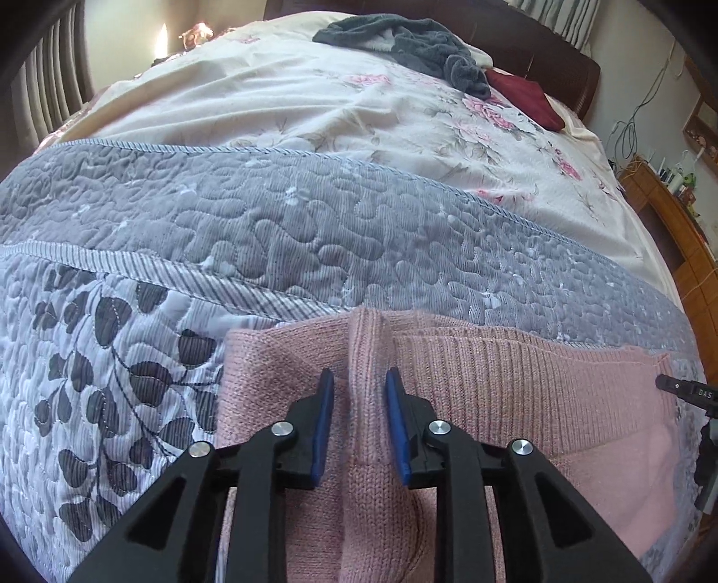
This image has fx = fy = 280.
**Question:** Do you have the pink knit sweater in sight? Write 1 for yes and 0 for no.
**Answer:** 1

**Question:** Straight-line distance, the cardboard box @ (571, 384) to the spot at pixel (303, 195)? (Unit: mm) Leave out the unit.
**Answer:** No cardboard box in view.

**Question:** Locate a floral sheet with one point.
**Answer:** (359, 112)

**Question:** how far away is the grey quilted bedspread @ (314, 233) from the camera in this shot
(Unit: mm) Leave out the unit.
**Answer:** 174

